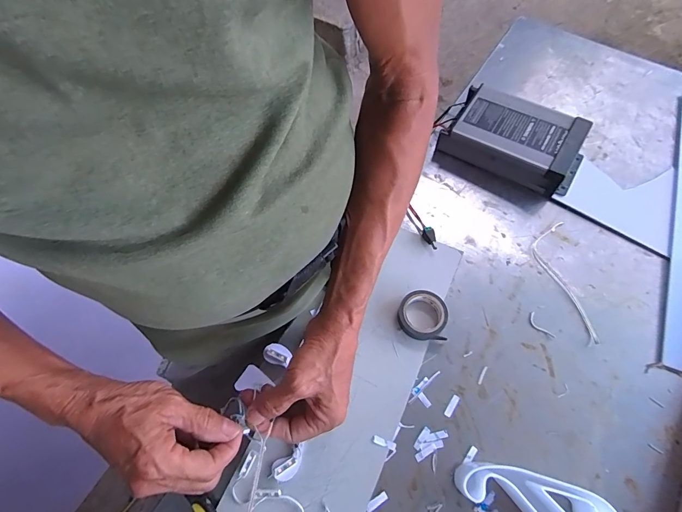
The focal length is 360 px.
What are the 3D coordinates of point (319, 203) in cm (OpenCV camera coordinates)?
(-1.7, -4.0, 28.2)

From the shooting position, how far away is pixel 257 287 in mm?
286

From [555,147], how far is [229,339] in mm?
494

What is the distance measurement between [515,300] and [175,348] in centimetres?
42.0

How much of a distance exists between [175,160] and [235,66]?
72 mm

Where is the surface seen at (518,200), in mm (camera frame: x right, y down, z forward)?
(252, -79, 516)

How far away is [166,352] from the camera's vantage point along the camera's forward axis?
434mm

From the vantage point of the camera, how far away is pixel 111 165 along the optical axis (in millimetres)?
212

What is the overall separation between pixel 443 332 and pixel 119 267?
34.7 centimetres

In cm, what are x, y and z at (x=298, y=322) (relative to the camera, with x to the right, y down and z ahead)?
(-5.4, 8.4, 45.6)

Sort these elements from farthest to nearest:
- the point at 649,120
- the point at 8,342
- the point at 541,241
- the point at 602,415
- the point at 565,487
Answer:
the point at 649,120
the point at 541,241
the point at 602,415
the point at 565,487
the point at 8,342

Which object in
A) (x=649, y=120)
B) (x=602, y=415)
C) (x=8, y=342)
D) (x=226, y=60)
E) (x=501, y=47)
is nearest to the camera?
(x=226, y=60)

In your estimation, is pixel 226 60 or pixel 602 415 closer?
pixel 226 60

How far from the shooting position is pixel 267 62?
0.217 m

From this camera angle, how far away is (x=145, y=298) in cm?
26.0

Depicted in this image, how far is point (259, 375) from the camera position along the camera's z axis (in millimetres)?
421

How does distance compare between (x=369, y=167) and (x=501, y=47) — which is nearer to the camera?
(x=369, y=167)

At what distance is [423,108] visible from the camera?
1.071 feet

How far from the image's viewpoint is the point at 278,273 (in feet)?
0.944

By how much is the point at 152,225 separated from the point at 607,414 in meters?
0.492

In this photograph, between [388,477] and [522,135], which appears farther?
[522,135]

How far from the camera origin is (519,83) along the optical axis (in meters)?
0.612

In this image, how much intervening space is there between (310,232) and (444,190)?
1.017 ft
